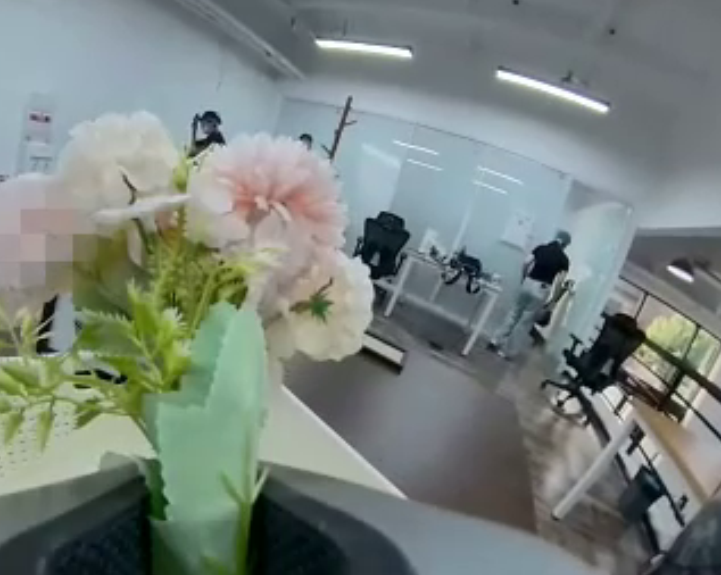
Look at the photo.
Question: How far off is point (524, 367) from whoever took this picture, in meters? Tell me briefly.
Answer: From the viewpoint of this photo, point (524, 367) is 4.44 metres away.

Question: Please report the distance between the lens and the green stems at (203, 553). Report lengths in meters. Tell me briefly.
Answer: From the lens, the green stems at (203, 553) is about 0.07 metres away.

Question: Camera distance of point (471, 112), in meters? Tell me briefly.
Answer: Point (471, 112) is at a depth of 4.70 metres.

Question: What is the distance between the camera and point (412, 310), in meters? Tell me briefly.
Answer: Looking through the camera, point (412, 310) is about 4.71 metres away.

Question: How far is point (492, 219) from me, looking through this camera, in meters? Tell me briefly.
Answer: From the lens, point (492, 219) is about 4.83 metres away.

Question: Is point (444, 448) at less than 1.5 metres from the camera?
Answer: Yes.

